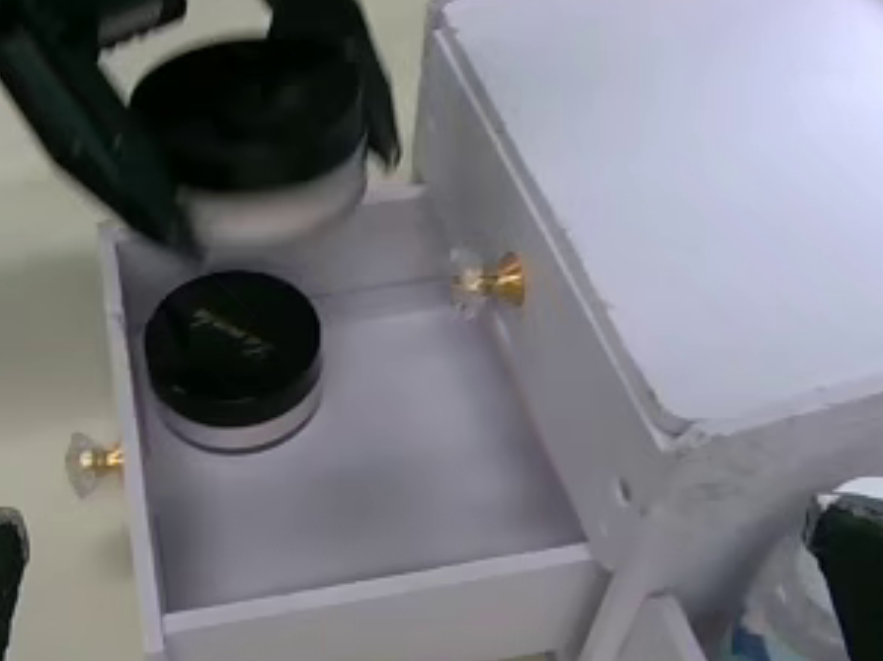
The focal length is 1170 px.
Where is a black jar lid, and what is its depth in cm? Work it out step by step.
Position in the image: (232, 345)
Opposite edges: (146, 348), (318, 348)
Apparent span = 318 - 146 = 172 px
Real span ≈ 5.0 cm
Depth = focal length × real span / apparent span = 1170 × 5.0 / 172 = 34.0 cm
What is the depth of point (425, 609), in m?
0.288
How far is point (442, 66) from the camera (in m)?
0.314
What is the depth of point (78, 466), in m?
0.325
